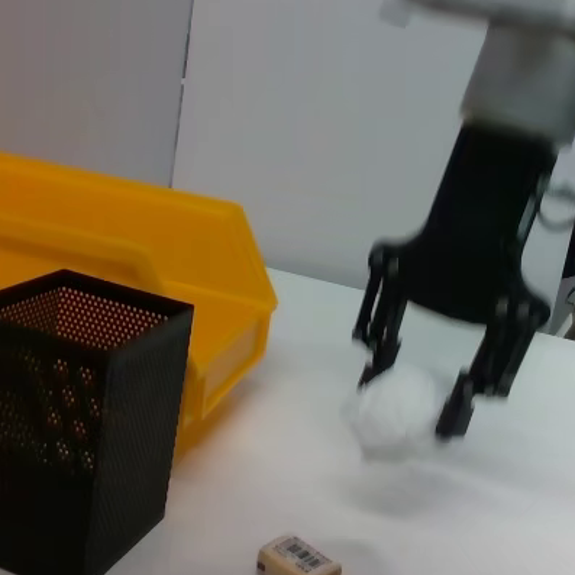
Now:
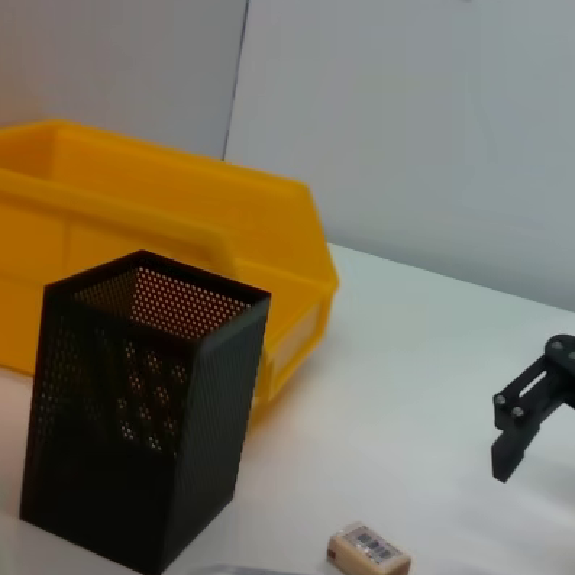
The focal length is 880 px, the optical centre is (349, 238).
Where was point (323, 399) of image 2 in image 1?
[262, 418]
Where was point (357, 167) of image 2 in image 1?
[302, 193]
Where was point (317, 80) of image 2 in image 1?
[260, 109]
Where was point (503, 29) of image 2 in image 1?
[438, 53]
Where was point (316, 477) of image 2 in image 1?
[251, 493]
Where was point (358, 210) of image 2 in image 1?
[305, 236]
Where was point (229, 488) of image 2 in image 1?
[159, 507]
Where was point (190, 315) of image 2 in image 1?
[114, 331]
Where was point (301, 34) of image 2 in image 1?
[242, 64]
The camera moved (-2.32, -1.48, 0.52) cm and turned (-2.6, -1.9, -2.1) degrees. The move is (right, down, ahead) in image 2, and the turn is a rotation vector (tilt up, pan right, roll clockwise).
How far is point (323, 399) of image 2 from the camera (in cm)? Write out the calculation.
Match in image 1: (262, 418)
Lens distortion: small
Corrected for the turn = (262, 418) rotated by (2.6, 1.9, 2.1) degrees = (286, 374)
Parallax in x = 286 - 323 = -37 px
Pixels from centre = 286 - 349 = -63 px
Depth = (focal length × move right - pixels from centre × move ahead) / parallax = (880 × (-2.32) - (-63) × 0.52) / (-37) = (-2041.6 - (-32.76)) / (-37) = -2008.84 / (-37) = 54.3 cm
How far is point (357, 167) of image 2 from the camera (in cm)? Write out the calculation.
Match in image 1: (302, 193)
Lens distortion: small
Corrected for the turn = (302, 193) rotated by (2.6, 1.9, 2.1) degrees = (334, 152)
Parallax in x = 334 - 357 = -23 px
Pixels from centre = 334 - 349 = -15 px
Depth = (focal length × move right - pixels from centre × move ahead) / parallax = (880 × (-2.32) - (-15) × 0.52) / (-23) = (-2041.6 - (-7.8)) / (-23) = -2033.8 / (-23) = 88.4 cm
